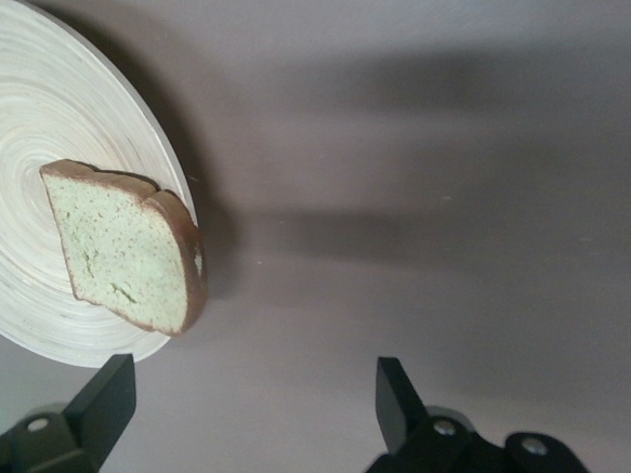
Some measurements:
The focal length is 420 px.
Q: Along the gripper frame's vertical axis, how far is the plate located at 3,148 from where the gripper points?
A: up: 3.6 inches
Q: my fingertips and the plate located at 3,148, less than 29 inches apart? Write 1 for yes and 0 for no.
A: 1
